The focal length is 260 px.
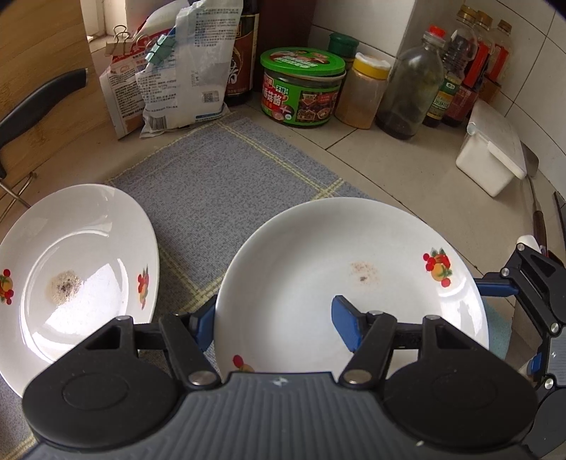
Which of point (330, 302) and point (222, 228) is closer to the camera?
point (330, 302)

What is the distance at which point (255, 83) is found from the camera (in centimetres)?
32.2

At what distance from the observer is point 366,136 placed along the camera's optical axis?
31.8 centimetres

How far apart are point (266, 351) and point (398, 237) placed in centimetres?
11.8

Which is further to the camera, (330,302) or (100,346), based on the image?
(330,302)

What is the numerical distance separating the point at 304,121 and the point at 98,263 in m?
0.264

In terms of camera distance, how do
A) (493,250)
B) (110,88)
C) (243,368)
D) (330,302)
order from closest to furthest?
(243,368) < (330,302) < (110,88) < (493,250)

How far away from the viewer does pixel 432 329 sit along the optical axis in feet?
0.258

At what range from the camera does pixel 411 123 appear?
1.010 feet

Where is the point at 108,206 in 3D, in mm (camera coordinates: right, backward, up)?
(-139, -180, 26)

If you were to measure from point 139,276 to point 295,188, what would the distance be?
0.512 feet

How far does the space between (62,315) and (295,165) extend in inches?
10.02

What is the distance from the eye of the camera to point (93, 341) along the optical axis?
7.0cm

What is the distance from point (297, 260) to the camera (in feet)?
0.543

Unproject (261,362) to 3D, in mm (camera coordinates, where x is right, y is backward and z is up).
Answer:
(-10, -132, -67)

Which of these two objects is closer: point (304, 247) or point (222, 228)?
point (304, 247)

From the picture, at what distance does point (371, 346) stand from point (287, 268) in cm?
9.1

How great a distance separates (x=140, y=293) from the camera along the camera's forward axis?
0.154 metres

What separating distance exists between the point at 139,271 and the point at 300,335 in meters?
0.115

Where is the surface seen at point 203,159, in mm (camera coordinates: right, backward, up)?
(-78, -252, 79)

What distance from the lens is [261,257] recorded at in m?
0.152

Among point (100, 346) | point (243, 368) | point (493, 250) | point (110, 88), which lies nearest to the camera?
point (100, 346)

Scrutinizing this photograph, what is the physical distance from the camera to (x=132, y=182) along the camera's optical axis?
22.6 centimetres
